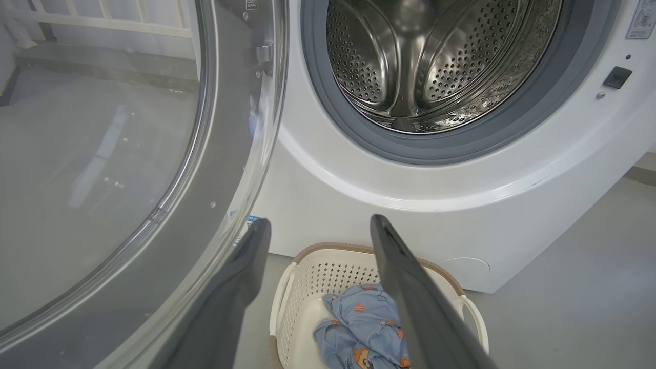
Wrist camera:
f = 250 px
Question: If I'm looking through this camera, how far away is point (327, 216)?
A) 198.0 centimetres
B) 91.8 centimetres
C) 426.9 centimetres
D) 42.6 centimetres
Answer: D) 42.6 centimetres

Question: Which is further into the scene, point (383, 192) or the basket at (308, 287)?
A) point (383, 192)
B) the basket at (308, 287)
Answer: B) the basket at (308, 287)

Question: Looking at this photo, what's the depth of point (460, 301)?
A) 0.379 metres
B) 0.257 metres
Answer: A) 0.379 metres

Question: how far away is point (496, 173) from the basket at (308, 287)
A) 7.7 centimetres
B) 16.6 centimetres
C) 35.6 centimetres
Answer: C) 35.6 centimetres

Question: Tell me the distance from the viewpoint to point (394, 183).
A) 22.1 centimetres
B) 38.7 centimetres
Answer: B) 38.7 centimetres

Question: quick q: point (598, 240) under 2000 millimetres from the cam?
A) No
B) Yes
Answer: B) Yes

